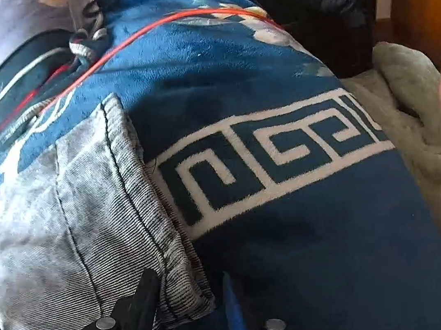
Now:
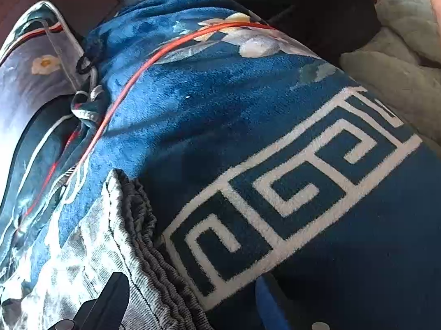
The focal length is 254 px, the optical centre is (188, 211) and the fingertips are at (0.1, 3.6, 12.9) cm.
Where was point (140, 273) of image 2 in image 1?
[142, 180]
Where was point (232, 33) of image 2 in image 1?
[249, 20]
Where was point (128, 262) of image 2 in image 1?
[124, 170]
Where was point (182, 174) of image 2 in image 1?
[184, 111]
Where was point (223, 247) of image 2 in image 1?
[218, 178]
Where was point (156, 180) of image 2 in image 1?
[151, 115]
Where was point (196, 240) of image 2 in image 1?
[189, 169]
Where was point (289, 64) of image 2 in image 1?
[297, 57]
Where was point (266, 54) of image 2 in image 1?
[277, 44]
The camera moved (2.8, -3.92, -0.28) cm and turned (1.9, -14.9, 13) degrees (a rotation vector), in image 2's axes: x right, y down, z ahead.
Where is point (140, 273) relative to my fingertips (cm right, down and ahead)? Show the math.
Match in image 1: (142, 180)
Lens distortion: small
Without the rotation = (142, 180) rotated by (-1.9, 14.9, -13) degrees = (203, 192)
Parallax in y = 192 - 273 = -81 px
Pixels from centre = 192 - 211 = -19 px
Depth = (focal length * move down - pixels from centre * move ahead) / parallax = (254 * (-3.92) - (-19) * (-0.28)) / (-81) = (-995.68 - 5.32) / (-81) = -1001 / (-81) = 12.4 cm
Right of the camera = (x - centre x) * depth / focal length = (140 - 188) * 12.4 / 254 = -2.3 cm
Down from the camera = (y - centre y) * depth / focal length = (273 - 211) * 12.4 / 254 = 3.0 cm
From the fingertips = (right, down, depth) - fingertips = (-2.3, 3.0, 12.4) - (0.1, 3.6, 12.9) = (-2.4, -0.6, -0.5) cm
Between the fingers? maybe
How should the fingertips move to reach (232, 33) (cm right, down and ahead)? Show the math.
Match in image 1: (249, 20)
Lens distortion: too large to triangulate
Depth by eye ≈ 19.8 cm
Right of the camera ≈ 4.2 cm
Down from the camera ≈ -17.2 cm
From the fingertips = (right, down, depth) - fingertips = (4.2, -17.2, 19.8) - (0.1, 3.6, 12.9) = (4.1, -20.8, 6.9) cm
Between the fingers? no
